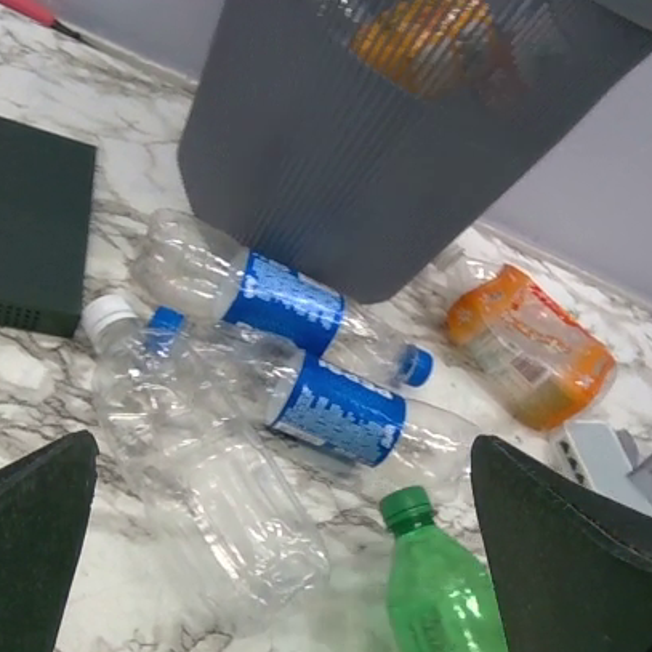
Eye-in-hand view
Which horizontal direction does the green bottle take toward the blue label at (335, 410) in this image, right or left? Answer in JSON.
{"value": "left"}
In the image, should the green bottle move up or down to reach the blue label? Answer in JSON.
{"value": "up"}
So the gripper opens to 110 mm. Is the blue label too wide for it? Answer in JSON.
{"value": false}
